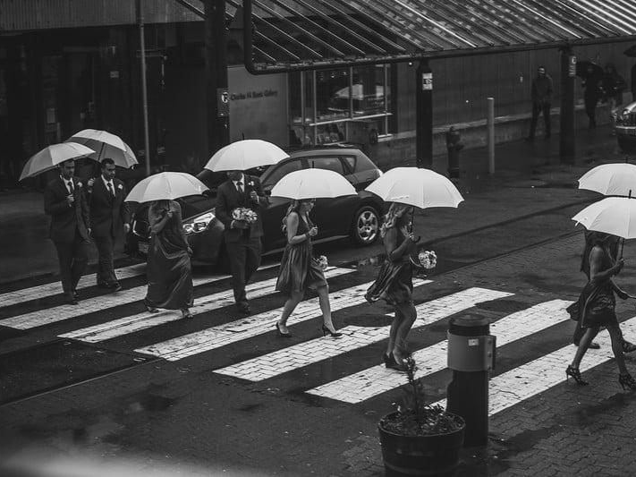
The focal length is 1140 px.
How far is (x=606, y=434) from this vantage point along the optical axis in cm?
985

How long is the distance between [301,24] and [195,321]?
12201 millimetres

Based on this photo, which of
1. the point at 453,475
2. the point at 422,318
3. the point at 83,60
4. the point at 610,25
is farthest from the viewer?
the point at 610,25

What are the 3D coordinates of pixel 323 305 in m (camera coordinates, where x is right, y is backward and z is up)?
(0.06, -12.91, -0.76)

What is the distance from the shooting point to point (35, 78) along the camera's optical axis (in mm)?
22811

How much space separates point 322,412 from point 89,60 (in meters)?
14.7

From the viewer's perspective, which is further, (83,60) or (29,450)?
(83,60)

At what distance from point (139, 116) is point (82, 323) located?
1067 centimetres

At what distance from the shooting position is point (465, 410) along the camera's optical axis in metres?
9.59

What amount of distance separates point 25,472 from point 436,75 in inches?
971

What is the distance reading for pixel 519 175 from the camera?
84.4ft

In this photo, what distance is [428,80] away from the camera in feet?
79.6

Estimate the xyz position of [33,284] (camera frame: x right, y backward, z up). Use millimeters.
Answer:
(-4012, -16122, -643)

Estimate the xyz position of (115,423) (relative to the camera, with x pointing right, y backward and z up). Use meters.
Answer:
(-1.82, -10.28, -1.67)

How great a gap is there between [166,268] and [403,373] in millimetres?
3589

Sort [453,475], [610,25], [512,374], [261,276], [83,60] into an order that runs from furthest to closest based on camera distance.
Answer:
[610,25] → [83,60] → [261,276] → [512,374] → [453,475]

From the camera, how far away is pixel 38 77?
22.8 meters

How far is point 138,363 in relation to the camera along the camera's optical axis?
1213 cm

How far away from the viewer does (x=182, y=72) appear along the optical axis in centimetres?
2470

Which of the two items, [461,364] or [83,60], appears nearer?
[461,364]

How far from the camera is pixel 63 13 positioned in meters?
21.0

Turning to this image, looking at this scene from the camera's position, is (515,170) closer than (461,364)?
No

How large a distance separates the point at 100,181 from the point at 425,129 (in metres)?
10.6
